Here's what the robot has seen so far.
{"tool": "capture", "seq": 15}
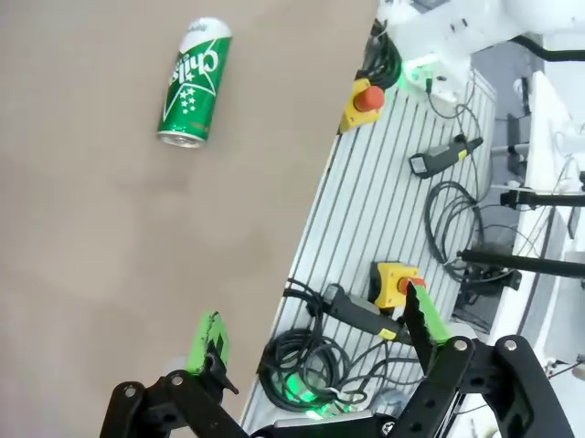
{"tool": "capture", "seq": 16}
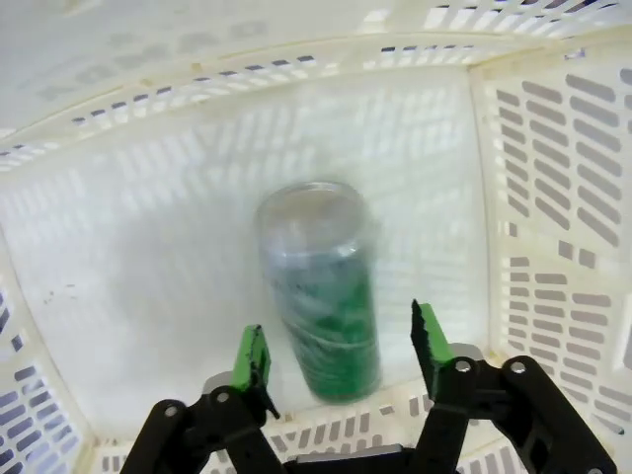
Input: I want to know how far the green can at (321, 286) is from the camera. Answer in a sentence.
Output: The green can at (321, 286) appears at a camera distance of 0.194 m.
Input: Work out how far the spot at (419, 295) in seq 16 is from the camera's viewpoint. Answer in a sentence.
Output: The distance from the camera to the spot at (419, 295) in seq 16 comes out to 0.250 m.
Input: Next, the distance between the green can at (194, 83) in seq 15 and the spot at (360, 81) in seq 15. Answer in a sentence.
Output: distance from the green can at (194, 83) in seq 15 to the spot at (360, 81) in seq 15 is roughly 0.331 m
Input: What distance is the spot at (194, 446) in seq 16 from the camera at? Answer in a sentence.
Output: The distance from the camera to the spot at (194, 446) in seq 16 is 0.088 m.
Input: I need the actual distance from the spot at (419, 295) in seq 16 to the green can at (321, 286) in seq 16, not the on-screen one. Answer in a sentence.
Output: The direct distance between the spot at (419, 295) in seq 16 and the green can at (321, 286) in seq 16 works out to 0.092 m.
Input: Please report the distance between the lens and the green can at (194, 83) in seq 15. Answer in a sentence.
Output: Measured from the camera, the green can at (194, 83) in seq 15 is 0.286 m away.
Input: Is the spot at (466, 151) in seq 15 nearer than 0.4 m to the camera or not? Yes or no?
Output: No.
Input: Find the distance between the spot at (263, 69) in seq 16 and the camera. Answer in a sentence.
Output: The distance from the camera to the spot at (263, 69) in seq 16 is 0.148 m.
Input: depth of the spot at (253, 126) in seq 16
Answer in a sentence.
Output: Relative to the camera, the spot at (253, 126) in seq 16 sits at a depth of 0.205 m.
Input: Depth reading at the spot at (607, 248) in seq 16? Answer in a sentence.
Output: The image puts the spot at (607, 248) in seq 16 at a depth of 0.139 m.
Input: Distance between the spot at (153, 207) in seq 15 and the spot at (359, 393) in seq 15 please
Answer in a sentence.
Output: The spot at (153, 207) in seq 15 and the spot at (359, 393) in seq 15 are 0.487 m apart.
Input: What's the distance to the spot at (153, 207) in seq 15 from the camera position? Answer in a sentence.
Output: Looking through the camera, the spot at (153, 207) in seq 15 is about 0.324 m away.
